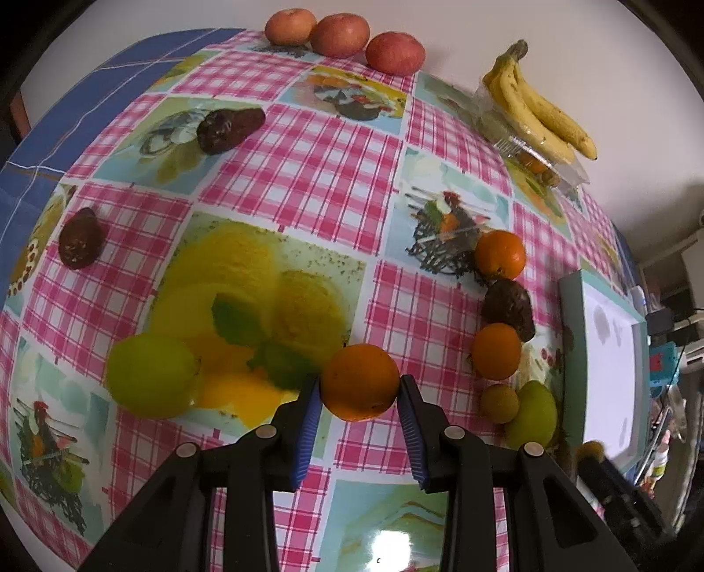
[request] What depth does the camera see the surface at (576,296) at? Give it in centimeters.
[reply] Around 19 cm
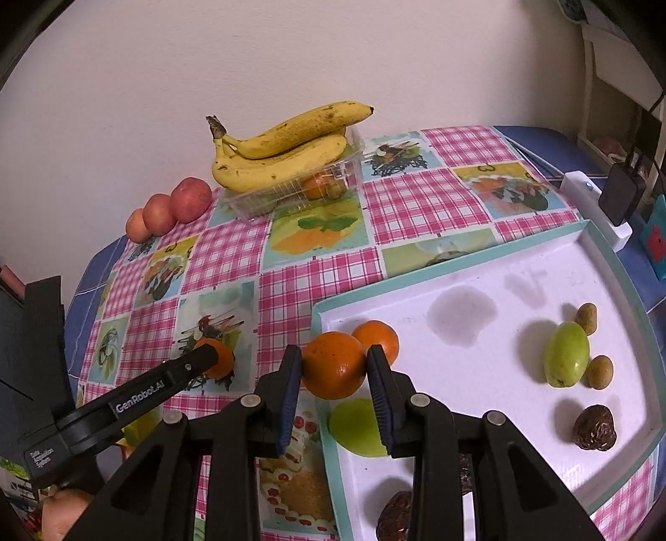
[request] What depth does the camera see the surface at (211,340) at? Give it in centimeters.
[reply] Around 21 cm
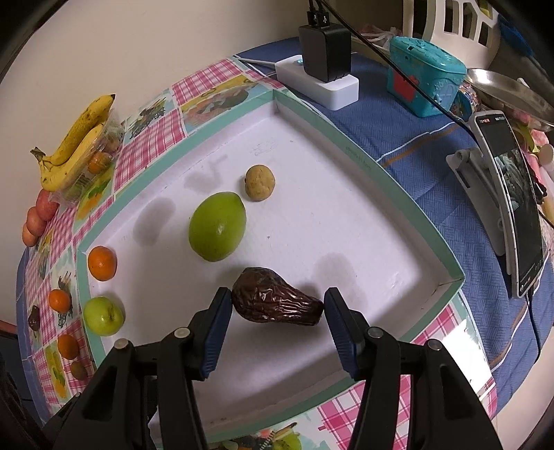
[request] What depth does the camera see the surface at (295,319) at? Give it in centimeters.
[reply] Around 11 cm
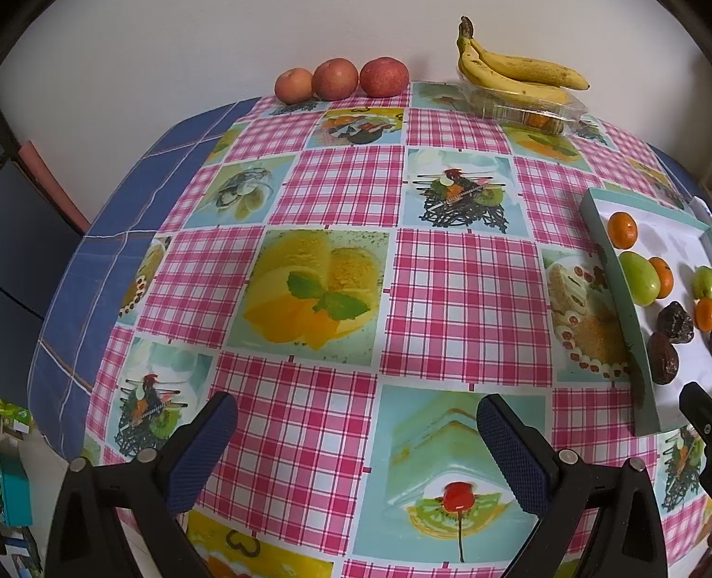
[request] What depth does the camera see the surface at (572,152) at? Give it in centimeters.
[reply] Around 27 cm
